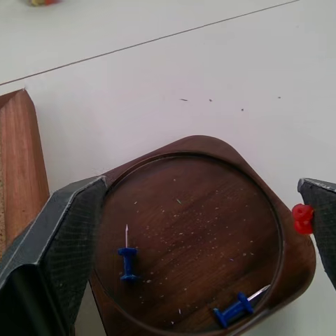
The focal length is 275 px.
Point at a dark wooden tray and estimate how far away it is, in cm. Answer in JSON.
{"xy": [201, 143], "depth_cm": 15.8}
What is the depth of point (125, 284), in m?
0.12
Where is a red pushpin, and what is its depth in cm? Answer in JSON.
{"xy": [302, 219], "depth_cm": 9.7}
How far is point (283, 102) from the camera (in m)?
0.19
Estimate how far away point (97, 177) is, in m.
0.10
